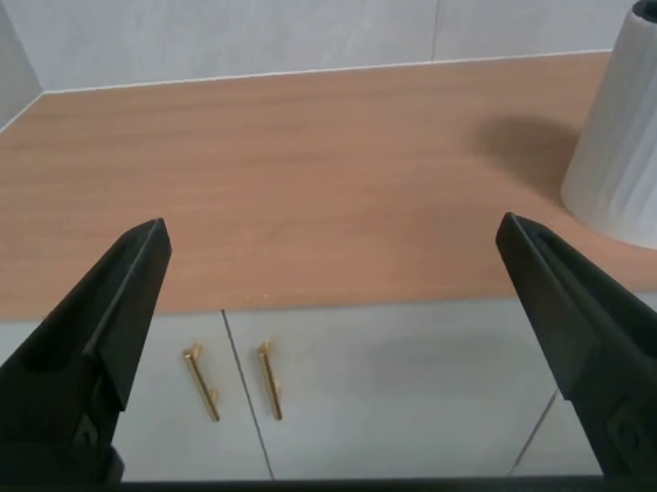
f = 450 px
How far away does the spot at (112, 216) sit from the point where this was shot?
52.8 centimeters
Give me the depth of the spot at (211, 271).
44.8 centimeters
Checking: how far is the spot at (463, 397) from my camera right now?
60.7 centimeters
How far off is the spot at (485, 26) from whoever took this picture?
85.1 centimeters
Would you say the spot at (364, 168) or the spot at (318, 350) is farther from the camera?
the spot at (364, 168)
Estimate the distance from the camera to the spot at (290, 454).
71.7 centimeters
